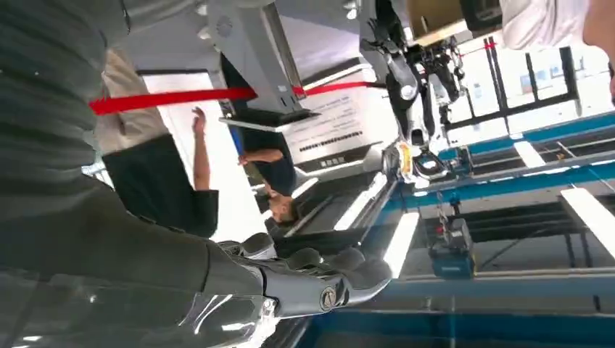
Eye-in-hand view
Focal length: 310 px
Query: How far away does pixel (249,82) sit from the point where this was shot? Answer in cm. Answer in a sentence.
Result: Relative to the camera, pixel (249,82) sits at a depth of 146.8 cm.
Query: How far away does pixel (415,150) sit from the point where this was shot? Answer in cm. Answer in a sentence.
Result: Relative to the camera, pixel (415,150) sits at a depth of 221.2 cm.
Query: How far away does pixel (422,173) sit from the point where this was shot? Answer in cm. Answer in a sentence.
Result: Relative to the camera, pixel (422,173) sits at a depth of 221.1 cm.
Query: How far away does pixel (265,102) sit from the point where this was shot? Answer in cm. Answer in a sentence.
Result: Relative to the camera, pixel (265,102) sits at a depth of 146.6 cm.
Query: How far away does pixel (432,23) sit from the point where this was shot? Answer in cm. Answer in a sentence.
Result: Relative to the camera, pixel (432,23) sits at a depth of 235.8 cm.
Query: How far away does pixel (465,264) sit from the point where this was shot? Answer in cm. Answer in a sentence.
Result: Relative to the camera, pixel (465,264) sits at a depth of 215.5 cm.
